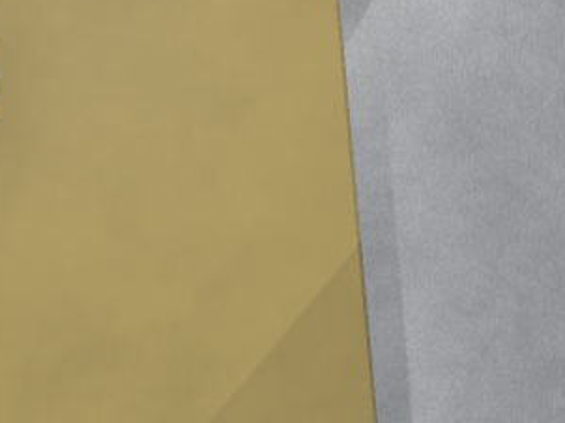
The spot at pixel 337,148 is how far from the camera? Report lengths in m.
0.36 m.
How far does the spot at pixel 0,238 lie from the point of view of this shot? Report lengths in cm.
35 cm.
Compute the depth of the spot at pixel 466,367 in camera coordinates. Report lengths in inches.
45 in.
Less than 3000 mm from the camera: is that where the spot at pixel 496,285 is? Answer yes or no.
Yes.
